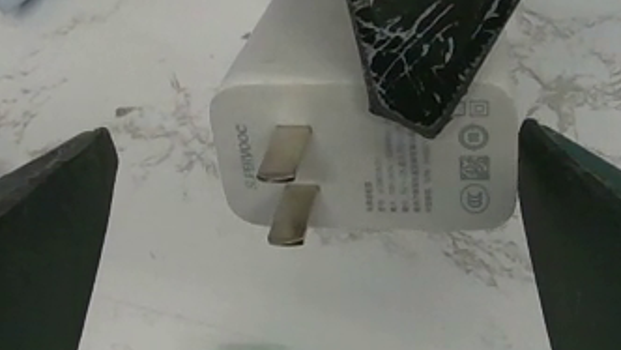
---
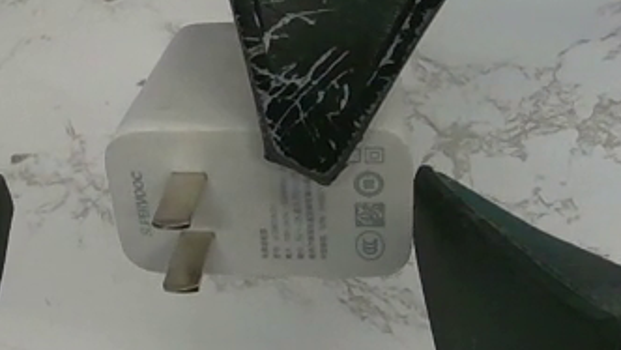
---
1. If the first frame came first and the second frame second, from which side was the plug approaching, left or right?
right
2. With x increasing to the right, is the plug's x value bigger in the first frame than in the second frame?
yes
